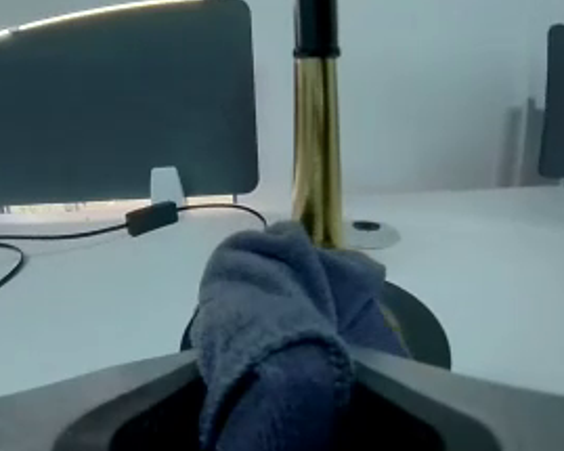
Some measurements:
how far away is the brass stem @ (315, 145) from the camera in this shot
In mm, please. The brass stem @ (315, 145) sits about 115 mm away.
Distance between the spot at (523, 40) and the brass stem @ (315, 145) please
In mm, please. Roughly 623 mm.
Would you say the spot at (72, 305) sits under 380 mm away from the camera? yes
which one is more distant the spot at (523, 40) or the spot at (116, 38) The spot at (523, 40) is the more distant one.
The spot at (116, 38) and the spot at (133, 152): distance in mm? ~139 mm
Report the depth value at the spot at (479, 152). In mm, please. I'd estimate 508 mm.
